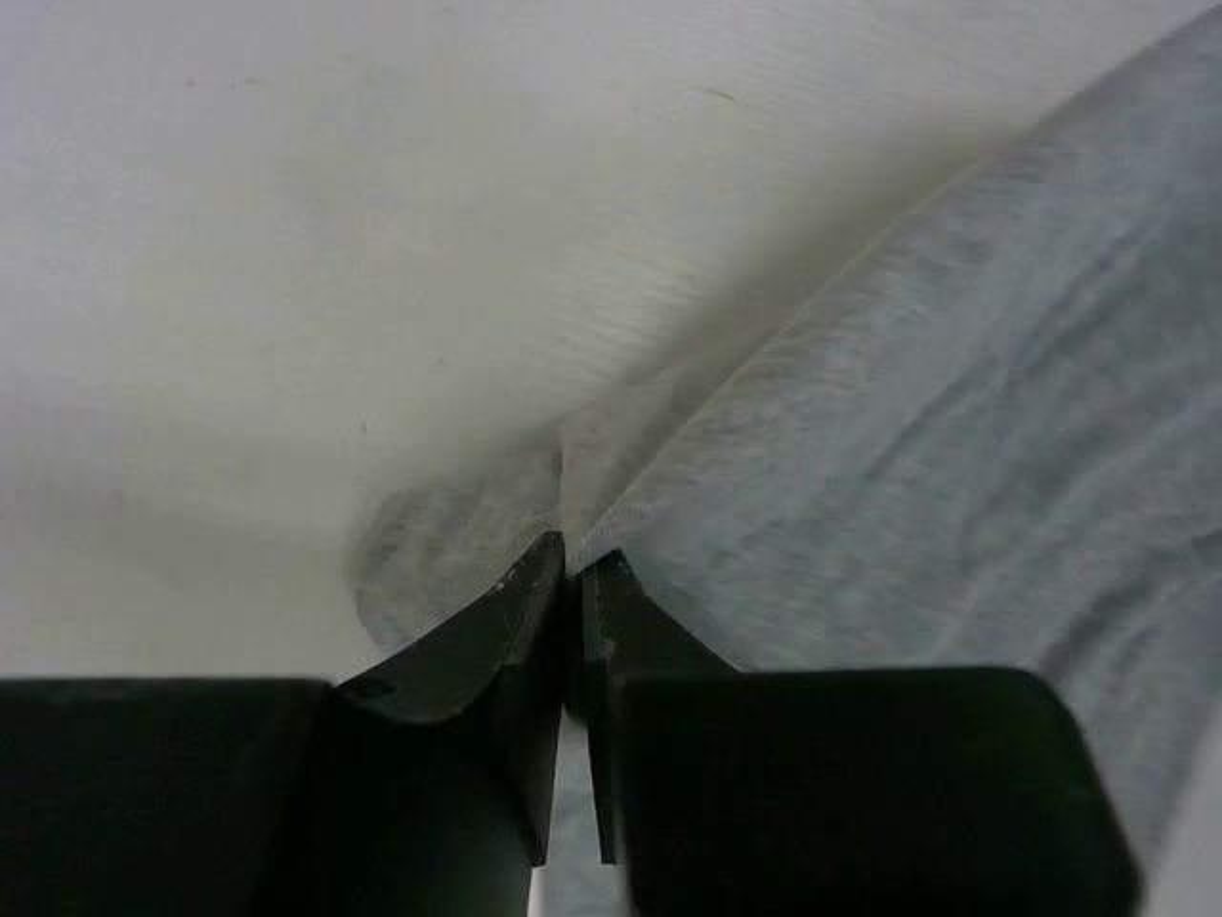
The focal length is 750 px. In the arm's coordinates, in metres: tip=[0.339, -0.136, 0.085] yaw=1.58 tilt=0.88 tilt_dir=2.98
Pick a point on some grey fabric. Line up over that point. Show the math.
Grey fabric: at (961, 467)
Where the gripper would land: (536, 524)
Gap right in the image ≈ 0.129 m
Gap up in the image ≈ 0.016 m
Image right, in the arm's axes = (cos(yaw), sin(yaw)) = (cos(1.58), sin(1.58)) = (-0.009, 1.000)
Image up, in the arm's axes = (-sin(yaw), cos(yaw)) = (-1.000, -0.009)
Move = gap right * image right + gap up * image up = 0.129 * (-0.009, 1.000) + 0.016 * (-1.000, -0.009) = (-0.017, 0.129) m
Target = tip + move = (0.339, -0.136) + (-0.017, 0.129) = (0.322, -0.007) m
Length of the move = sqrt((-0.017)^2 + 0.129^2) = 0.130 m
Lined up before the move (within 0.02 m)? 0.130 >= 0.02, so no
